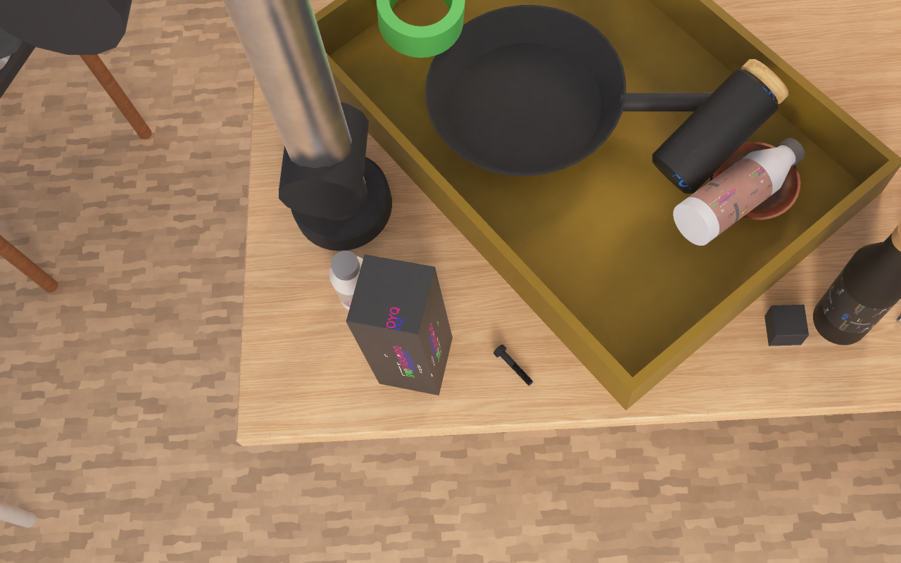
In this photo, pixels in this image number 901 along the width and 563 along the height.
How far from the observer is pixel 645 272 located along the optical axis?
1.118 m

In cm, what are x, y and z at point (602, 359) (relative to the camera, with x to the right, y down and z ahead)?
(15.7, 8.1, 101.0)

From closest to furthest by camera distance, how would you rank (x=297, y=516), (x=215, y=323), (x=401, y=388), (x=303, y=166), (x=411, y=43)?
(x=303, y=166) → (x=401, y=388) → (x=411, y=43) → (x=297, y=516) → (x=215, y=323)

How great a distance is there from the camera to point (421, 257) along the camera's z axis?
3.778 feet

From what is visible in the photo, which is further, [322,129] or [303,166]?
[303,166]

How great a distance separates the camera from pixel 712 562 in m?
1.682

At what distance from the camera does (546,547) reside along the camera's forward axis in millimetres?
1714

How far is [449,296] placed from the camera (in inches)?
44.50

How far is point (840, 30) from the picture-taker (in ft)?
4.005

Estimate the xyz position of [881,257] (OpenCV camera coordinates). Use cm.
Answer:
(40.1, -2.3, 91.2)

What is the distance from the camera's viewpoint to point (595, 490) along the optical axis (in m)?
1.744

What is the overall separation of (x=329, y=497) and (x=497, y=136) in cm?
85.9

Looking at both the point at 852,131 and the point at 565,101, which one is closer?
the point at 852,131

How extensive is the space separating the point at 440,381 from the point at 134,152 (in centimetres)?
126.8

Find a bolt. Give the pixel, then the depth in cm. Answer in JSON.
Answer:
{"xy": [512, 364], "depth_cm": 108.2}

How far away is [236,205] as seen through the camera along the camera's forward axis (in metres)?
2.019

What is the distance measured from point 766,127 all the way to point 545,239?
0.991 feet

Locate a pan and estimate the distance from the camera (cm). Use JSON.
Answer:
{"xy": [533, 91], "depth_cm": 121.6}

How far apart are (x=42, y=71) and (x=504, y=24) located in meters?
1.378
